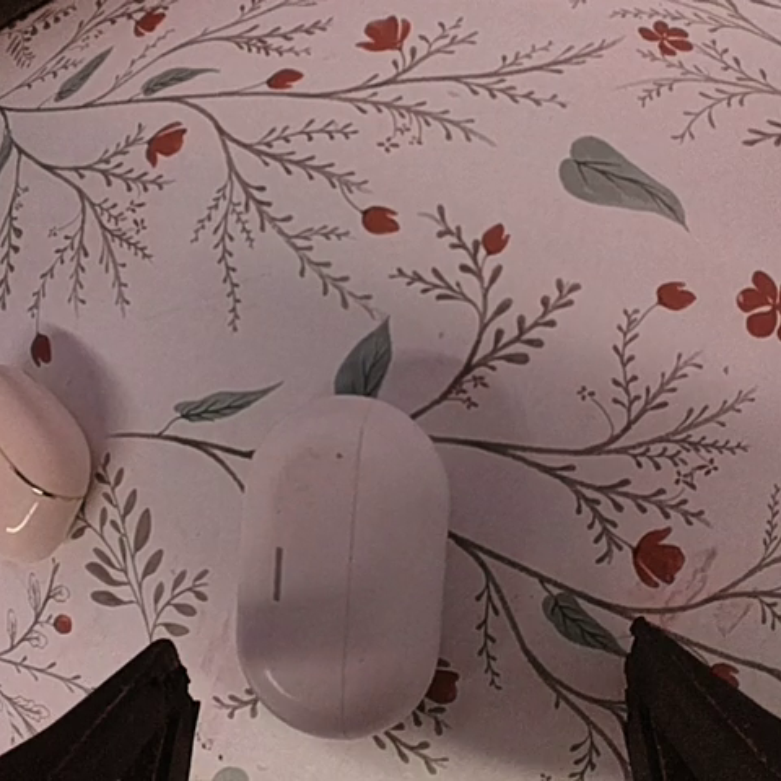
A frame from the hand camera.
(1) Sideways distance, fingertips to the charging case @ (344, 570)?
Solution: 1.1 cm left
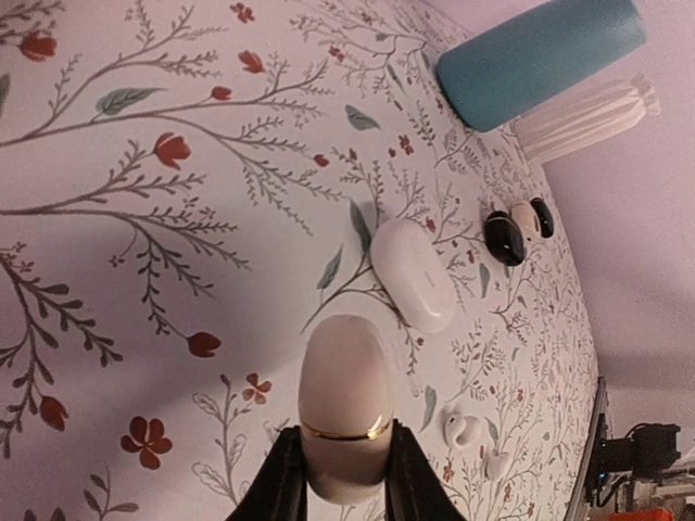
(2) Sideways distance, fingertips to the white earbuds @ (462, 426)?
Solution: 6.9 cm right
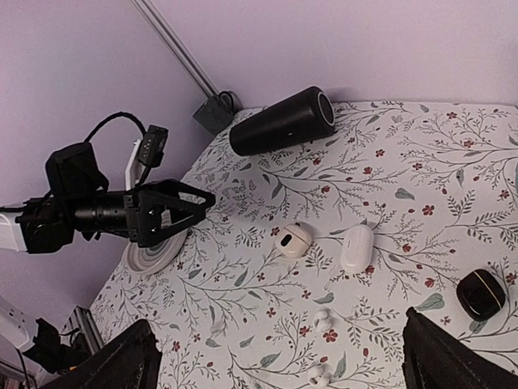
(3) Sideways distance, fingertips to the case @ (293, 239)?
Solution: 2.5 cm right
